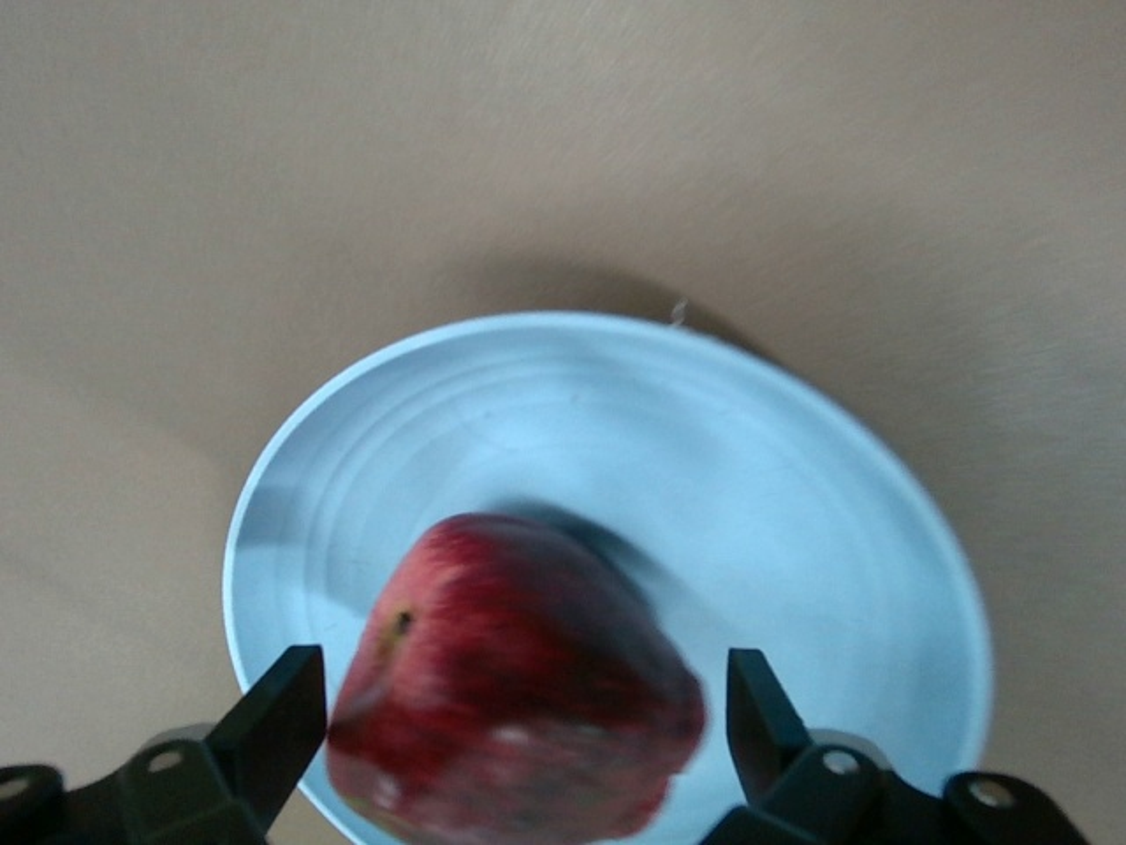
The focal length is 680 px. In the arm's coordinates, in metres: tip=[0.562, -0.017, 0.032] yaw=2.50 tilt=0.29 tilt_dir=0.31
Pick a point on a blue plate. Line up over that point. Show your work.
Blue plate: pixel (771, 529)
Where the gripper would land: (525, 688)
Error right in the picture: about 0.059 m
Error up in the picture: about 0.030 m
Picture right, in the arm's axes = (cos(yaw), sin(yaw)) = (cos(2.50), sin(2.50)) = (-0.801, 0.598)
Picture up, in the arm's axes = (-sin(yaw), cos(yaw)) = (-0.598, -0.801)
Move = error right * picture right + error up * picture up = 0.059 * (-0.801, 0.598) + 0.030 * (-0.598, -0.801) = (-0.065, 0.011) m
Target = tip + move = (0.562, -0.017) + (-0.065, 0.011) = (0.497, -0.006) m
Length of the move = sqrt((-0.065)^2 + 0.011^2) = 0.066 m
Already lined up (within 0.02 m)? 0.066 >= 0.02, so no
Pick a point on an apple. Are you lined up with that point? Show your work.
Apple: pixel (518, 705)
Where the gripper would land: (525, 688)
Error right in the picture: about 0.005 m
Error up in the picture: about 0.017 m, after correcting for the viewing angle (in raw pixels, the point is below the landing spot)
Picture right, in the arm's axes = (cos(yaw), sin(yaw)) = (cos(2.50), sin(2.50)) = (-0.801, 0.598)
Picture up, in the arm's axes = (-sin(yaw), cos(yaw)) = (-0.598, -0.801)
Move = error right * picture right + error up * picture up = 0.005 * (-0.801, 0.598) + 0.017 * (-0.598, -0.801) = (-0.014, -0.011) m
Target = tip + move = (0.562, -0.017) + (-0.014, -0.011) = (0.548, -0.028) m
Length of the move = sqrt((-0.014)^2 + (-0.011)^2) = 0.018 m
Lined up (within 0.02 m)? 0.018 < 0.02, so yes
